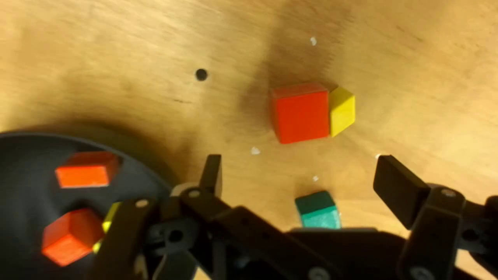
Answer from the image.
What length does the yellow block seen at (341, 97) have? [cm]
3.3 cm.
